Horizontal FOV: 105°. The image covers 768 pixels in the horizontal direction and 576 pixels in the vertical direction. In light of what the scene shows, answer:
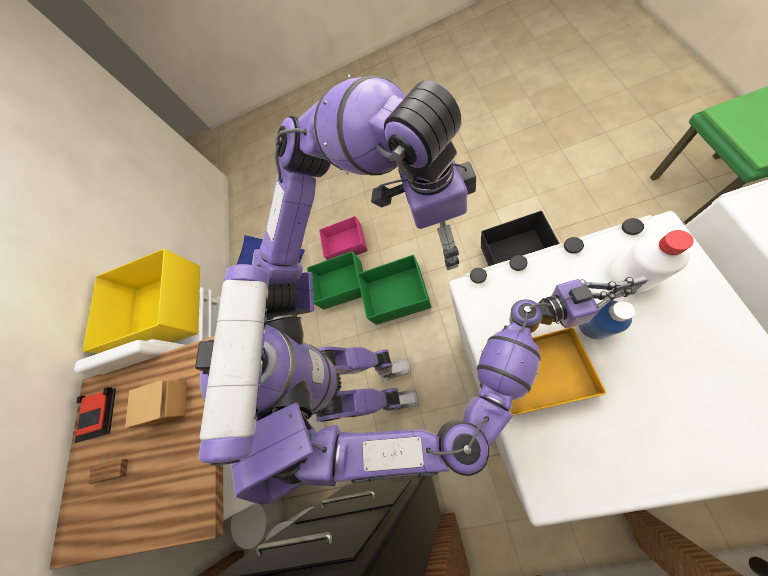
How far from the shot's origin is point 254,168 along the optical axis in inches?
119.76

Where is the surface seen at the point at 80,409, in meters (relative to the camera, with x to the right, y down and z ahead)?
(-1.352, 0.541, 1.313)

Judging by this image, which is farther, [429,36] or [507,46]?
[429,36]

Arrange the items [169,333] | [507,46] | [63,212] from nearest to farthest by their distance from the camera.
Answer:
[169,333] < [63,212] < [507,46]

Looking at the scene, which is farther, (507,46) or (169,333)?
(507,46)

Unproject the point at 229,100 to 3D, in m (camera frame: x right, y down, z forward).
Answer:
(-1.701, -2.065, 3.244)

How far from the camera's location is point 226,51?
2.845 m

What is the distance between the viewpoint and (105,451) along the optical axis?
1.234 meters

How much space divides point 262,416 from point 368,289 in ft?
5.229

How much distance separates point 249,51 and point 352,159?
3524 millimetres

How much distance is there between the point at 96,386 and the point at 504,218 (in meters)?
2.506

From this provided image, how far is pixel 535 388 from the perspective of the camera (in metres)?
0.825

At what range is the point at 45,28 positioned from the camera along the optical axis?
1.762 metres

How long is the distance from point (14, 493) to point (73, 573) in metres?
0.409

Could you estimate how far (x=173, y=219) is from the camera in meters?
2.237

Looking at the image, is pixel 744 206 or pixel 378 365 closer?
pixel 744 206

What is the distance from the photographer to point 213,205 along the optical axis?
2740mm

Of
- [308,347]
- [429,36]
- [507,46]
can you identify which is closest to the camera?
[308,347]

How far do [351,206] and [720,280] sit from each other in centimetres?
220.6

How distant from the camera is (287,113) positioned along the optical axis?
319.0cm

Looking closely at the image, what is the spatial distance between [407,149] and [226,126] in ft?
13.138

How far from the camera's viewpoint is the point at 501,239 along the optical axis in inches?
80.48

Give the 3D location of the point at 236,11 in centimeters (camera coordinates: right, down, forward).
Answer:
(-130.3, -244.3, 260.3)
